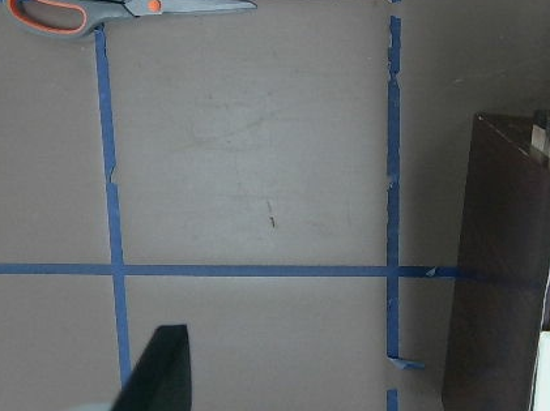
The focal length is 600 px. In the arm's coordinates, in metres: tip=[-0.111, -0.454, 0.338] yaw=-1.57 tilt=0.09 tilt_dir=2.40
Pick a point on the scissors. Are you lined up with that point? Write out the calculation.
Scissors: pixel (72, 1)
Going straight down, the gripper lands at: (362, 121)
Gap right in the picture ≈ -0.233 m
Gap up in the picture ≈ 0.099 m
Picture right, in the arm's axes = (cos(yaw), sin(yaw)) = (cos(-1.57), sin(-1.57)) = (0.001, -1.000)
Picture up, in the arm's axes = (-sin(yaw), cos(yaw)) = (1.000, 0.001)
Move = gap right * picture right + gap up * picture up = -0.233 * (0.001, -1.000) + 0.099 * (1.000, 0.001) = (0.099, 0.233) m
Target = tip + move = (-0.111, -0.454) + (0.099, 0.233) = (-0.012, -0.221) m
Length of the move = sqrt(0.099^2 + 0.233^2) = 0.253 m
Lined up (within 0.02 m)? 0.253 >= 0.02, so no
